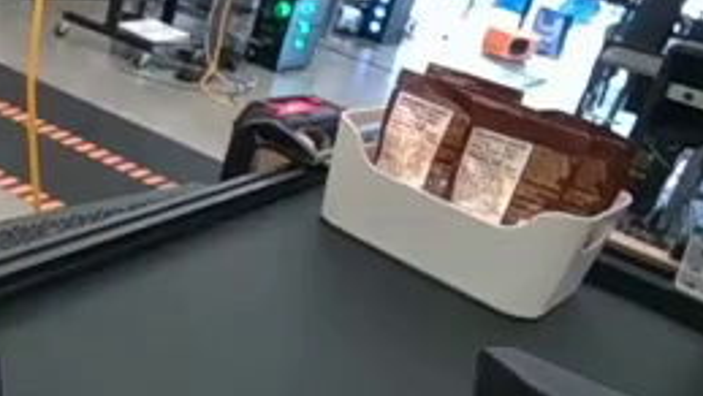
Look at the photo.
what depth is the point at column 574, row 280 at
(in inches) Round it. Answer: 26 inches.
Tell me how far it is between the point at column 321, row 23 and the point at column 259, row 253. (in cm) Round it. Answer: 454 centimeters.
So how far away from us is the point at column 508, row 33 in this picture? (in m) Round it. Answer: 4.86 meters.
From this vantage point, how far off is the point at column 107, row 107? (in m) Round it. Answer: 3.63 meters.
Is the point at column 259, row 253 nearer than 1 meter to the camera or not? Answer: Yes.
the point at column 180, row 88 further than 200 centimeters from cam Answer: Yes.
